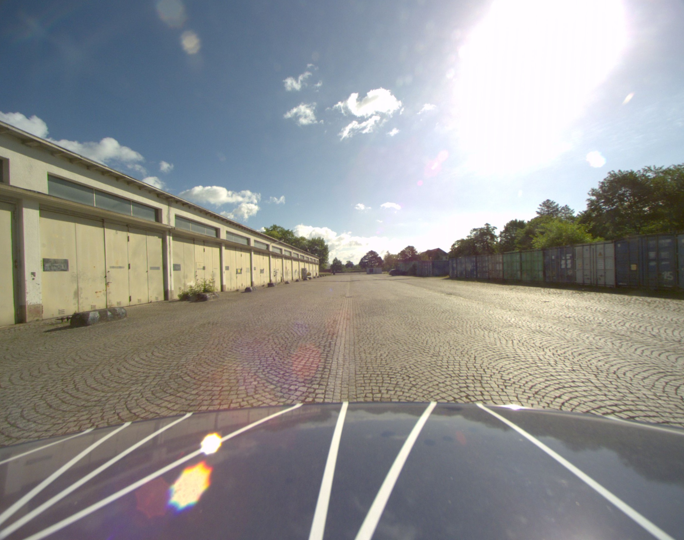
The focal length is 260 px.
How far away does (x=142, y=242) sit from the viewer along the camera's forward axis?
41.0ft

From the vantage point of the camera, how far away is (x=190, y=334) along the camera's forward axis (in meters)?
7.00

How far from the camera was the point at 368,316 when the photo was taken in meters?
9.76

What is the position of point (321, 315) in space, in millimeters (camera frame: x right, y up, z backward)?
(-773, -1736, -9968)

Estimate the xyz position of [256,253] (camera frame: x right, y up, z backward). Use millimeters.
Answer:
(-8876, 1649, -27190)

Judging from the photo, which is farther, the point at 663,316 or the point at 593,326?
the point at 663,316

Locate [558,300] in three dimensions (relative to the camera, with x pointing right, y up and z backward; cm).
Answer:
(986, -139, -1166)

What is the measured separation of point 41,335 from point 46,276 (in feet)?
8.25

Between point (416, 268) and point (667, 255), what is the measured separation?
140ft

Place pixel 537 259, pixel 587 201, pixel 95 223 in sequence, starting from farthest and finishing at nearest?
pixel 587 201 > pixel 537 259 > pixel 95 223

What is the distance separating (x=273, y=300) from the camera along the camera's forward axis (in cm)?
1510

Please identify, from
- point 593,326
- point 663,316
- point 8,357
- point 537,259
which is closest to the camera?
point 8,357

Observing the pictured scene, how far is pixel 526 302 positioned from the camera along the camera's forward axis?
1156cm

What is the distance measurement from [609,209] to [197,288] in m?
46.7

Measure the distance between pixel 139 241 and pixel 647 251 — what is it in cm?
2392

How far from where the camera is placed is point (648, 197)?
29.4m

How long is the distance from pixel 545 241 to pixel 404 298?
22714mm

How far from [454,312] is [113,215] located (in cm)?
1394

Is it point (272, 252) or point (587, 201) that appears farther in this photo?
point (587, 201)

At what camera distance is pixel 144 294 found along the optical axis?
40.9ft

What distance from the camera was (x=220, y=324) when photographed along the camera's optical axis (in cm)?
826

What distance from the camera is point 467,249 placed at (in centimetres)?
7757

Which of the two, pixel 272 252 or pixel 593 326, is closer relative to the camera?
pixel 593 326
